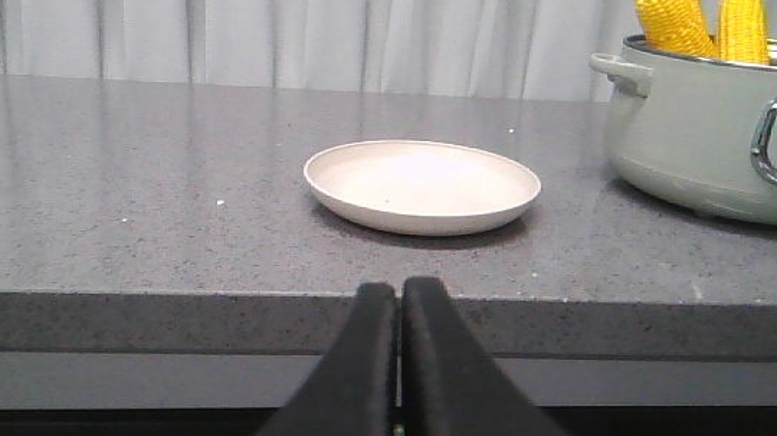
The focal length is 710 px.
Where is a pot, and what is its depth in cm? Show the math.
Location: (740, 141)
Edges: (728, 215), (734, 63)
Span in the image = sqrt((734 - 728)**2 + (215 - 63)**2) = 152 px
Actual span ~ 12.2 cm
Depth = focal length * actual span / span in the image = 710 * 12.2 / 152 = 57.0 cm
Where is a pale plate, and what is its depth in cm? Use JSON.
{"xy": [402, 186], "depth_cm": 61.7}
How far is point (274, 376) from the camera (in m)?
0.455
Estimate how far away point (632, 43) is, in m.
0.649
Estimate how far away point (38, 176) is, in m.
0.613
